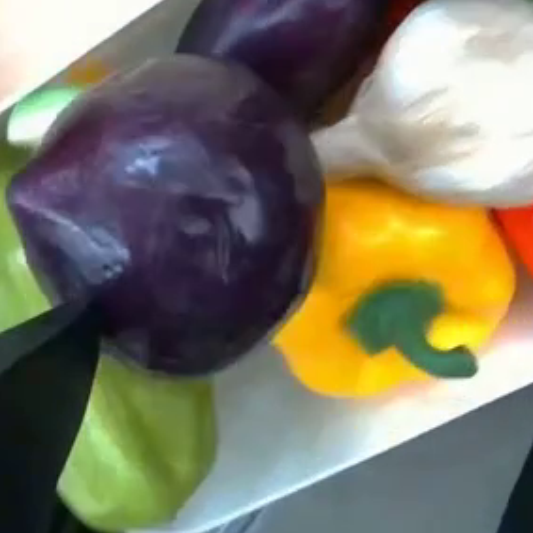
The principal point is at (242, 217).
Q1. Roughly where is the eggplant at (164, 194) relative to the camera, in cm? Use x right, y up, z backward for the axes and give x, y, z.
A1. (-1.3, 0.4, -9.9)

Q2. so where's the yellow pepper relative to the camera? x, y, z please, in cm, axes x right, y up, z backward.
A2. (3.8, -2.8, -15.8)

